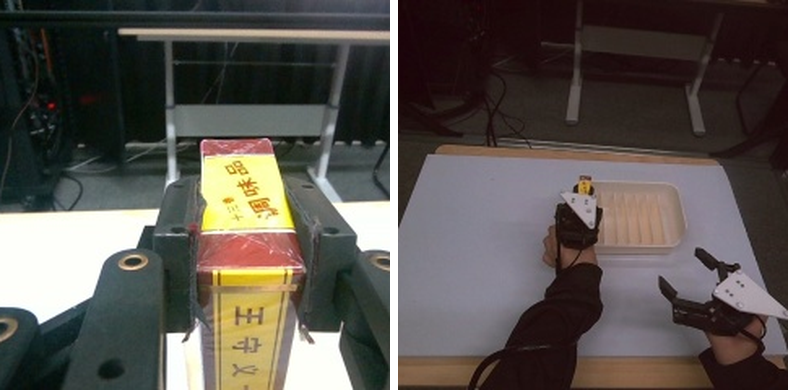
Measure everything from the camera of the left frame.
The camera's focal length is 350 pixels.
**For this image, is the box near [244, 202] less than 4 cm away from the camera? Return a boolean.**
False

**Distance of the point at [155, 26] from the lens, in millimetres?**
About 964 mm.

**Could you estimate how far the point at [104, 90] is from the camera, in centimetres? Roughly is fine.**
Roughly 196 cm from the viewpoint.

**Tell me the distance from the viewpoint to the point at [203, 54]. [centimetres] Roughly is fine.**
Looks like 173 cm.

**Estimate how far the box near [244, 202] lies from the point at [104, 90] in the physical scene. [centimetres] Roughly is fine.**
It's about 203 cm.

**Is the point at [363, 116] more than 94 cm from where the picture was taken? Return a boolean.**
True

